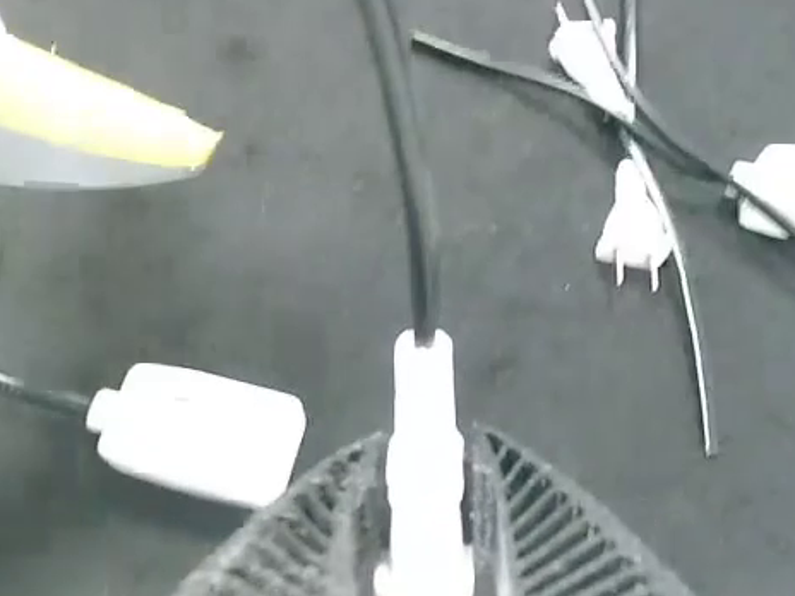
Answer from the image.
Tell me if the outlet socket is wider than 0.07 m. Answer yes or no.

no

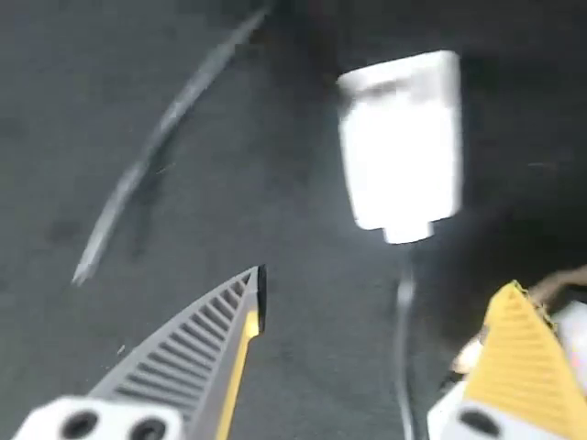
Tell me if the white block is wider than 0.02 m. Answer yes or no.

yes

